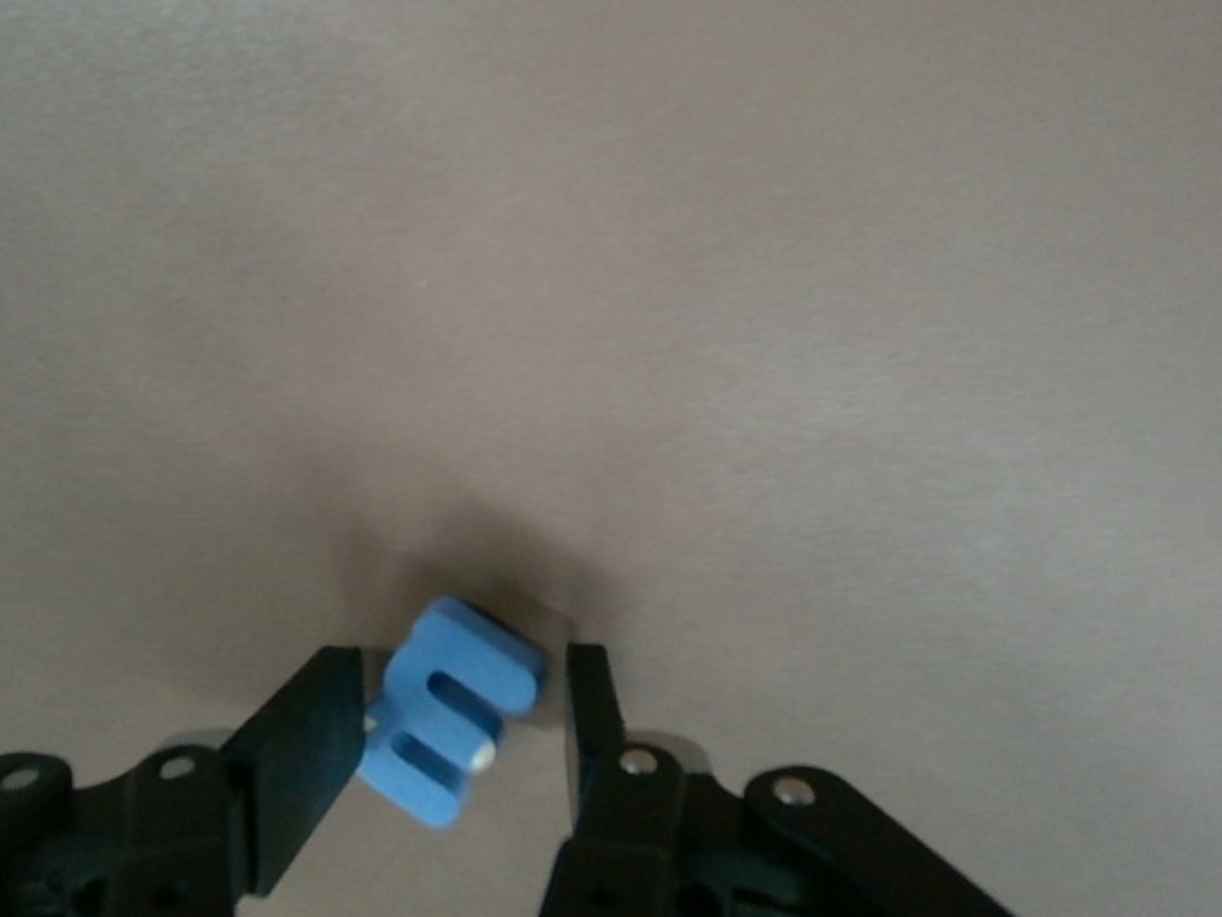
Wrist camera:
Do you have the blue letter in sight? Reply YES or NO. -> YES
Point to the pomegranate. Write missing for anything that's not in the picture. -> missing
